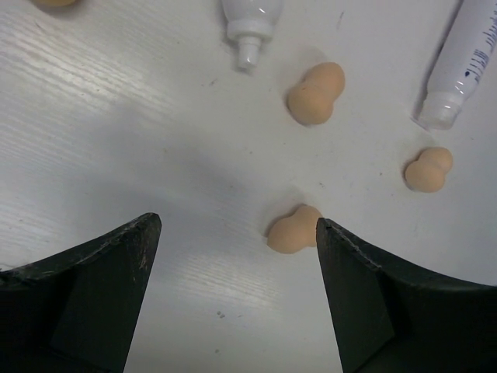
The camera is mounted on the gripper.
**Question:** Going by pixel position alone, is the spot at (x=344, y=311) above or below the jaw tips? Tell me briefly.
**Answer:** The spot at (x=344, y=311) appears below the jaw tips in the shot.

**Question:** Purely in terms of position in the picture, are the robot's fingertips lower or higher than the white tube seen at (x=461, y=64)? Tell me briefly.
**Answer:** The robot's fingertips are lower in the picture.

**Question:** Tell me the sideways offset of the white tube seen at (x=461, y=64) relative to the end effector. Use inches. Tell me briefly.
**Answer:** Looks like 8.3 inches to the right.

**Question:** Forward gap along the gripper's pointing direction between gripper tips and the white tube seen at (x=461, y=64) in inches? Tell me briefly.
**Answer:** Looks like 7.8 inches.

